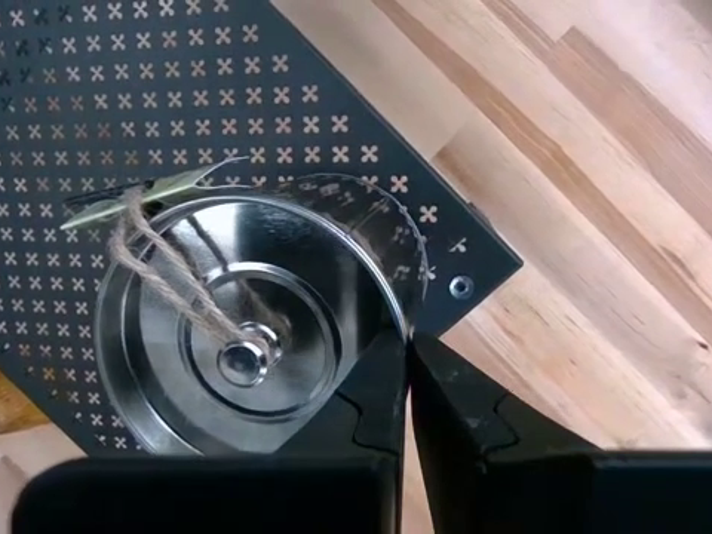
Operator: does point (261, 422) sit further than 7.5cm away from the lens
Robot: yes
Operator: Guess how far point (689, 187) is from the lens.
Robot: about 28.6cm
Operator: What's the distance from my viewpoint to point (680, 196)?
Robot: about 28.8cm
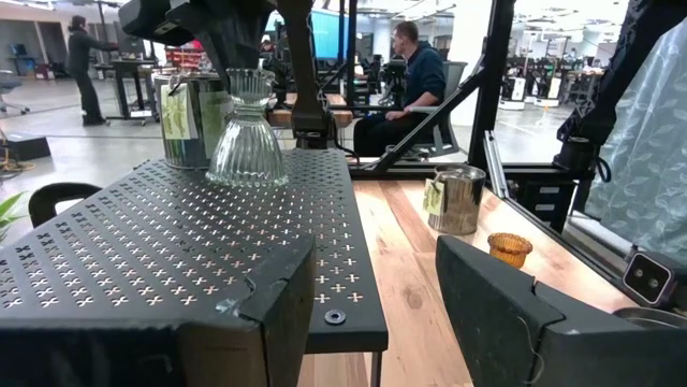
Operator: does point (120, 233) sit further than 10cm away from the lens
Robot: yes
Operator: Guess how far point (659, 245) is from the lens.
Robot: about 162.9cm
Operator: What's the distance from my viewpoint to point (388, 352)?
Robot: about 30.8cm
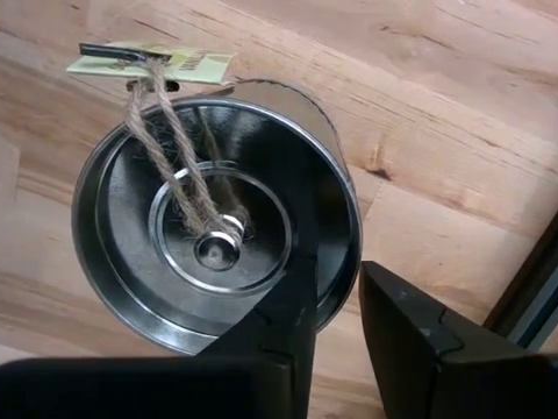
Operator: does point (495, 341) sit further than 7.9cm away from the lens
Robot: no
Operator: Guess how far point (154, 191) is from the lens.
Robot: about 10.9cm
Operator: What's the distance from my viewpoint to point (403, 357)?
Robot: about 7.0cm
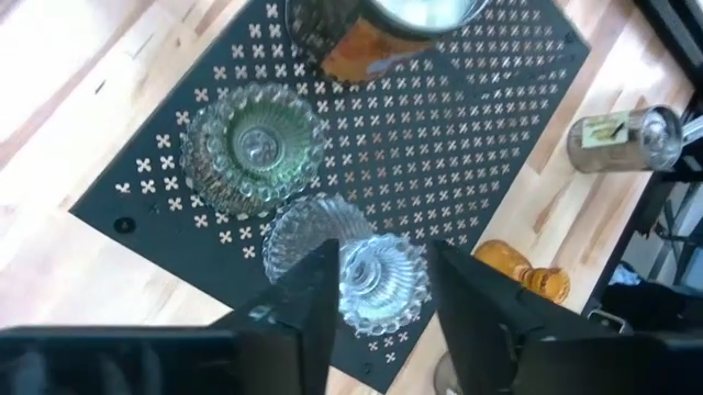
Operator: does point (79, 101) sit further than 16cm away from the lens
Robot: yes
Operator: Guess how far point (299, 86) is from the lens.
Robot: about 21.4cm
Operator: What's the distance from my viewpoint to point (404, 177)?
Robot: about 24.2cm
